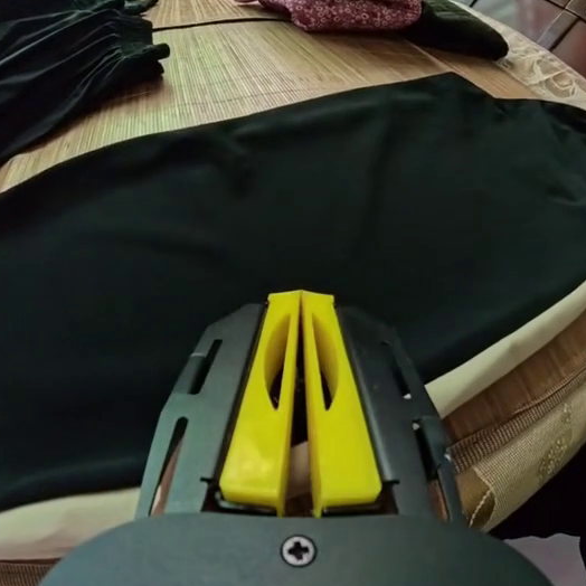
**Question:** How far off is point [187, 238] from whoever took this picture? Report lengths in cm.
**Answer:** ~19.6 cm

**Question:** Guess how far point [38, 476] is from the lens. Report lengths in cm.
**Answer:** ~10.8 cm

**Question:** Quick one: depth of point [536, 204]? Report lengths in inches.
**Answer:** ~10.0 in

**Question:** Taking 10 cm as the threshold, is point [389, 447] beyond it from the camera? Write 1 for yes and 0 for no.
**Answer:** 0

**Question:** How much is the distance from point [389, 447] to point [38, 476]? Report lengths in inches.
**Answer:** ~6.4 in

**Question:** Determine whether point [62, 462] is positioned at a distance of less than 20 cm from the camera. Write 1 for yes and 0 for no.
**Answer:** 1

